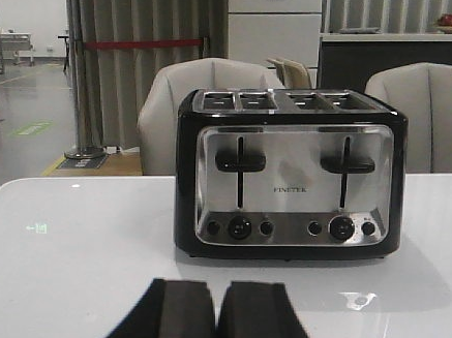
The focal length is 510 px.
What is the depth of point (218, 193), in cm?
56.6
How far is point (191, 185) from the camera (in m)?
0.562
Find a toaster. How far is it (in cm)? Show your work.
Location: (291, 172)
Edges: (176, 171), (404, 175)
Size in pixels = sqrt((404 - 176)^2 + (175 - 171)^2) = 228 px
Physical size: about 25.1 cm
Depth = focal length * physical size / size in pixels = 510 * 25.1 / 228 = 56.1 cm
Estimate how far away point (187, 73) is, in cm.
151.9
